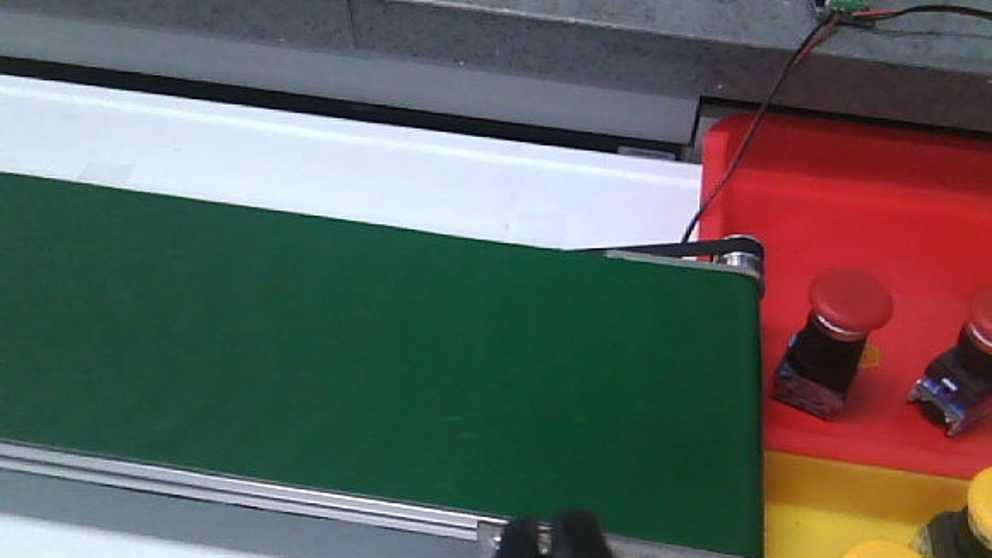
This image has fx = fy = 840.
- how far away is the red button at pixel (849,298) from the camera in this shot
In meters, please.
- The red button at pixel (849,298) appears at a camera distance of 0.387 m.
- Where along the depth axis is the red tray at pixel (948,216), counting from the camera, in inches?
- Along the camera's viewing axis, the red tray at pixel (948,216) is 21.1 in out.
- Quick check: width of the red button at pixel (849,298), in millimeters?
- The breadth of the red button at pixel (849,298) is about 37 mm.
